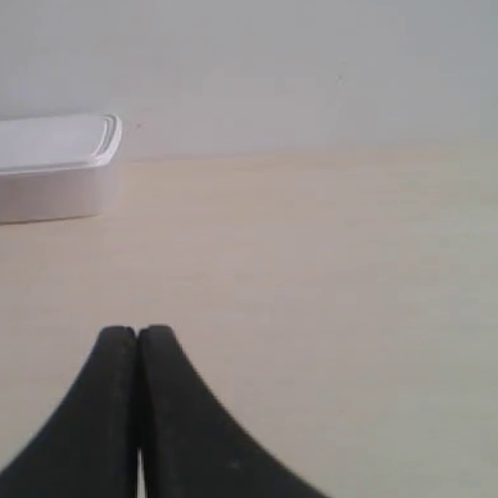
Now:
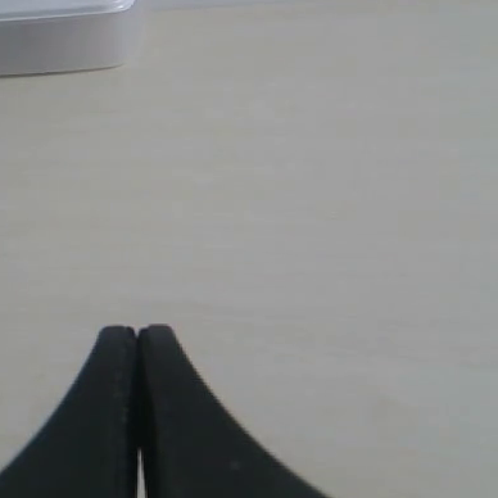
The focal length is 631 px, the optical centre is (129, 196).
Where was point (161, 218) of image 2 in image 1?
hidden
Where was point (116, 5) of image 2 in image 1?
[95, 161]
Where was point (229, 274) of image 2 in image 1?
hidden
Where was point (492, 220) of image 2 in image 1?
[449, 368]
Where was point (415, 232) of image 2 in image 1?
[378, 381]
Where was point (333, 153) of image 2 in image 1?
[299, 300]
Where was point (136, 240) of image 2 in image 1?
hidden
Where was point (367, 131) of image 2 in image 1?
[330, 279]
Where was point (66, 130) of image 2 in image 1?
[47, 277]
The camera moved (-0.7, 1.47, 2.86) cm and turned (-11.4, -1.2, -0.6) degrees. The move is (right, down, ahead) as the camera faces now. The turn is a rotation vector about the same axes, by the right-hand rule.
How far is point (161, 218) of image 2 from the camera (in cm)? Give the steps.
In image 1: hidden, so can't triangulate
Estimated depth: about 41.1 cm
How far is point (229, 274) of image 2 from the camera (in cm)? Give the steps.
In image 1: hidden, so can't triangulate
Estimated depth: about 36.4 cm
